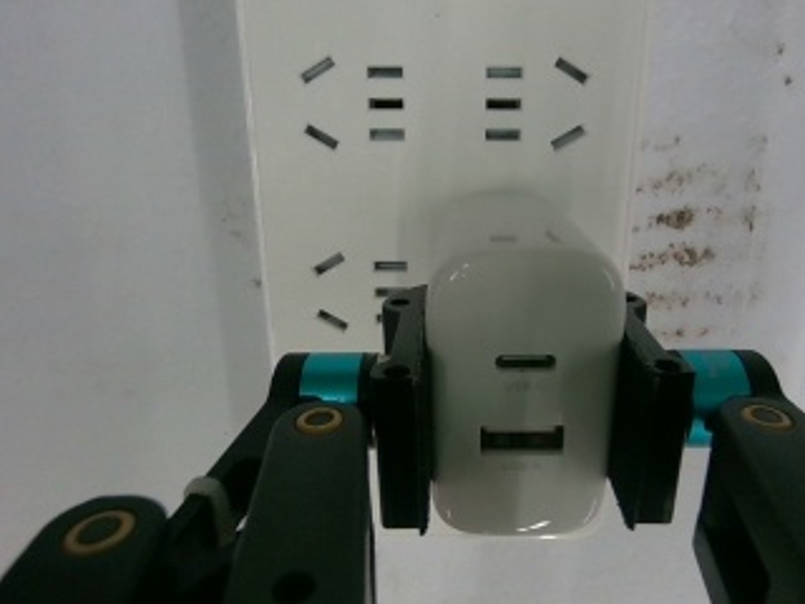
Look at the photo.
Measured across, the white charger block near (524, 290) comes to 0.030 m.
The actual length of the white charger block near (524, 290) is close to 0.069 m.
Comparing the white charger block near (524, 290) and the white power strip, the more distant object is the white power strip.
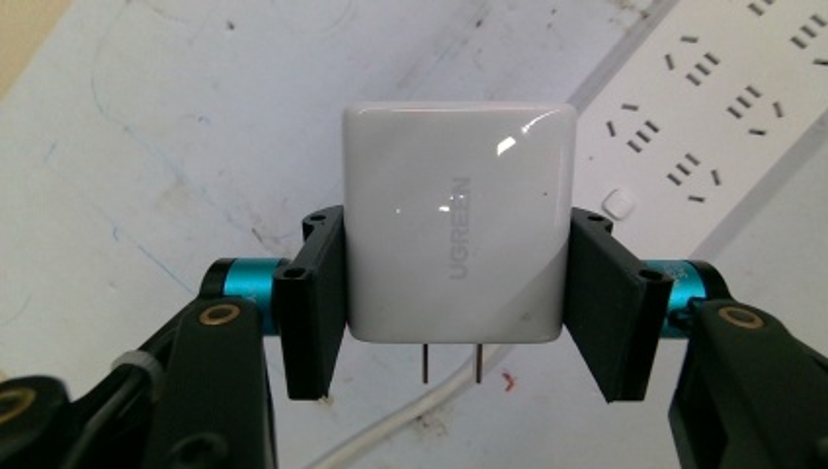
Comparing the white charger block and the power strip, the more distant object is the power strip.
